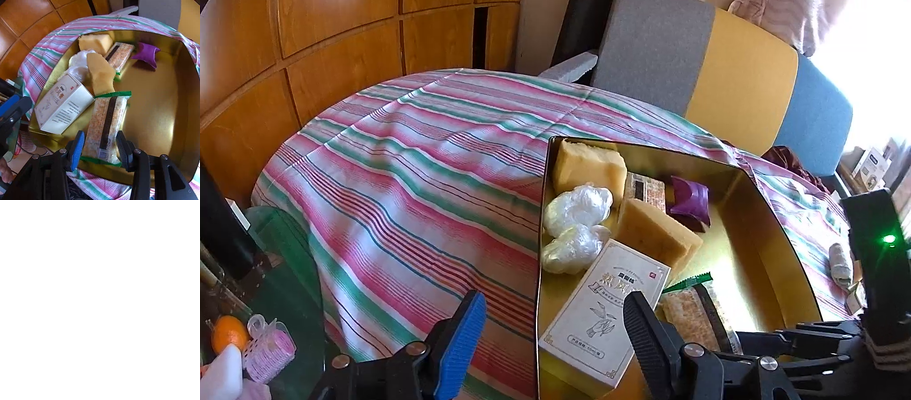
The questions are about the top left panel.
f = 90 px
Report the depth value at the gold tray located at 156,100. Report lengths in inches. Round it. 6 in.
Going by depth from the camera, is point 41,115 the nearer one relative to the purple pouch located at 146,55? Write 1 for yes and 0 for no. 1
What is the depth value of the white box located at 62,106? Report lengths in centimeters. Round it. 12 cm.
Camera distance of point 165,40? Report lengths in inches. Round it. 6 in.
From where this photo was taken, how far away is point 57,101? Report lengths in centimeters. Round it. 12 cm.
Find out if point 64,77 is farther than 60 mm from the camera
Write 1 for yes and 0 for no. 1
